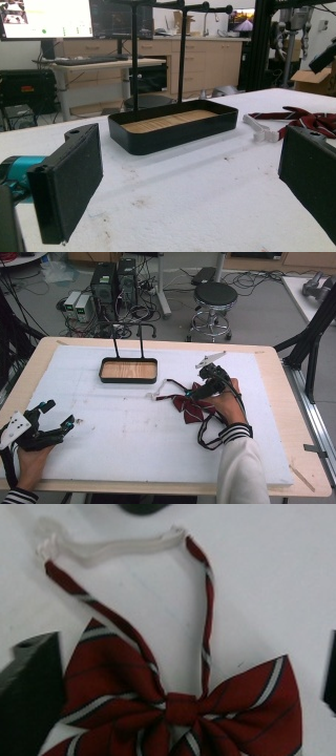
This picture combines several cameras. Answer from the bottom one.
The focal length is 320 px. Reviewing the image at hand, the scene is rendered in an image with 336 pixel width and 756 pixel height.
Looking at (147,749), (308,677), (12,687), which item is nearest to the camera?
(12,687)

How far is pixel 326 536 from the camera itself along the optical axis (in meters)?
0.238

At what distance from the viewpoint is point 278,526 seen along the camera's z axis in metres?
0.238

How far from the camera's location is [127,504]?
0.732 feet

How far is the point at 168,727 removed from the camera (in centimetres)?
16.0

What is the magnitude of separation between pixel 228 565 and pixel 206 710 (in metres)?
0.105

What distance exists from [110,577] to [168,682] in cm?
7.9

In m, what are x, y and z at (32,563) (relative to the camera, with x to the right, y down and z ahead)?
(-0.089, -0.043, 0.209)

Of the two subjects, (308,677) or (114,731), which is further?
(308,677)

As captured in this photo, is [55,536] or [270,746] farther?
[55,536]

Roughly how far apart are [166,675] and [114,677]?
31 mm

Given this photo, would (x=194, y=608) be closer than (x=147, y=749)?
No

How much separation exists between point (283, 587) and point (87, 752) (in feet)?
0.516

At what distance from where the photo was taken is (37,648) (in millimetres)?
81

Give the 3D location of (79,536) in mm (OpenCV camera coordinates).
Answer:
(-61, -65, 222)

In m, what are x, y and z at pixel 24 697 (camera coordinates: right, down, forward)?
(-0.032, 0.015, 0.071)

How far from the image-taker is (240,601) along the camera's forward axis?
20.9 centimetres

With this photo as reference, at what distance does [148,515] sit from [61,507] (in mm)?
63

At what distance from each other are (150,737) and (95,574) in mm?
110

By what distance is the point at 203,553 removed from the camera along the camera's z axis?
220mm

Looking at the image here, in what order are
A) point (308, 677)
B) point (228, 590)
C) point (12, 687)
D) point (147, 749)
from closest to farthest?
1. point (12, 687)
2. point (147, 749)
3. point (308, 677)
4. point (228, 590)

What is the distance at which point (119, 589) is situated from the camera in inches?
8.10

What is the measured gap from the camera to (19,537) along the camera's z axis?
0.714ft
